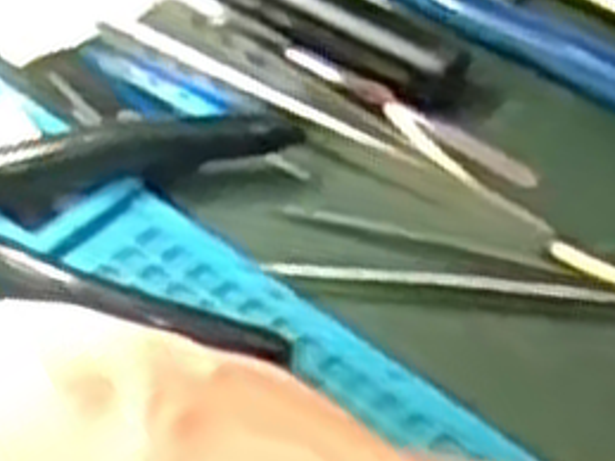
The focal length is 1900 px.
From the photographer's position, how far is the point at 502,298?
17.45 inches

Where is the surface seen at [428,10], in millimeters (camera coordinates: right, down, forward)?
(31, -57, 499)

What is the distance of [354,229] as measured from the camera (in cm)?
45.6

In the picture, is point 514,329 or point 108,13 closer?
point 514,329

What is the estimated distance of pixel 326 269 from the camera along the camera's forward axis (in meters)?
0.447

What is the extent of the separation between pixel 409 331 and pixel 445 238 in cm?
3.0

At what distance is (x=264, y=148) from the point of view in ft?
1.546

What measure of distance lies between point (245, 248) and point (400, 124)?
2.20 inches

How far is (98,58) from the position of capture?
491mm

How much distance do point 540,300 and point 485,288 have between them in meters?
0.013

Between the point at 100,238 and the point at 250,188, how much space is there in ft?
0.133

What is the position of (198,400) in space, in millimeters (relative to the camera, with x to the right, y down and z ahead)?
(-18, 28, 312)

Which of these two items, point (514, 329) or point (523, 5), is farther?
point (523, 5)

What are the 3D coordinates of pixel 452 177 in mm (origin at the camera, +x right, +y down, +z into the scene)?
(35, -13, 466)

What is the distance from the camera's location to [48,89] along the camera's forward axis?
18.88 inches

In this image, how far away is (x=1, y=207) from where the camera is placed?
447 millimetres

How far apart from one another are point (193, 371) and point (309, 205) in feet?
0.476

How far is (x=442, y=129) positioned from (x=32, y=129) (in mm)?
102

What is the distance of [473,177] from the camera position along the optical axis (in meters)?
0.466

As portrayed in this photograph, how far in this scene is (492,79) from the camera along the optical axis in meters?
0.493
